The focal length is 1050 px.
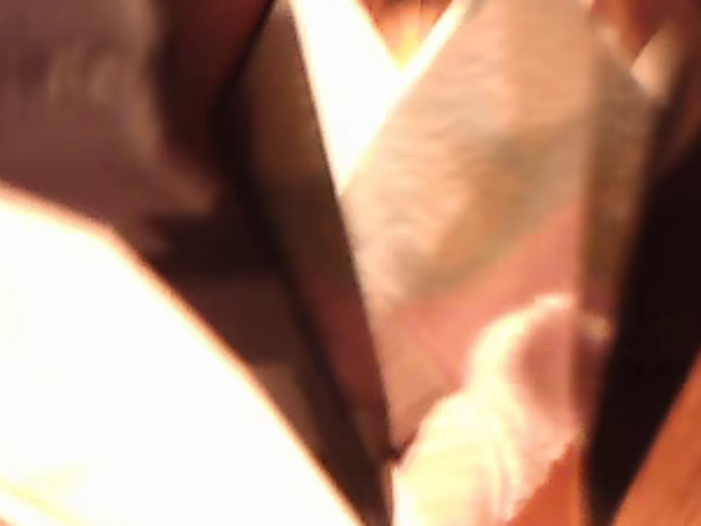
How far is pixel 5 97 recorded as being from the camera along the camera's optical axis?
89 millimetres

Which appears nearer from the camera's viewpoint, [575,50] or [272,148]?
[272,148]

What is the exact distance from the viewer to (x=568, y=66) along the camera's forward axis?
0.158m

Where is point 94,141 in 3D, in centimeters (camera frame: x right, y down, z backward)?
(-2.1, -1.0, -8.9)

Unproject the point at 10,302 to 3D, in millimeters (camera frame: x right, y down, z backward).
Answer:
(-109, 13, -349)

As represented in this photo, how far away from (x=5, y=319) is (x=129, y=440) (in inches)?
2.38

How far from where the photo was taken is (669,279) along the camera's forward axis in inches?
4.27

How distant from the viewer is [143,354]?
327mm

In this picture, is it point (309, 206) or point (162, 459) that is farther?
point (162, 459)

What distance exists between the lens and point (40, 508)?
13.36 inches

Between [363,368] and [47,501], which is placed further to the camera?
[47,501]

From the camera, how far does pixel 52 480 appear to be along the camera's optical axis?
13.31 inches

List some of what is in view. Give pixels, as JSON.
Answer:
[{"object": "cloth", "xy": [480, 183]}]

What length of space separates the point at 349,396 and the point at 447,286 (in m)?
0.043

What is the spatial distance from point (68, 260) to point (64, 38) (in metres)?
0.263

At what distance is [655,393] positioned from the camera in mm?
119

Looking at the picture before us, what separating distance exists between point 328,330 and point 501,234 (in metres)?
0.050

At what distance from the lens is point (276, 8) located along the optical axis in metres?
0.132
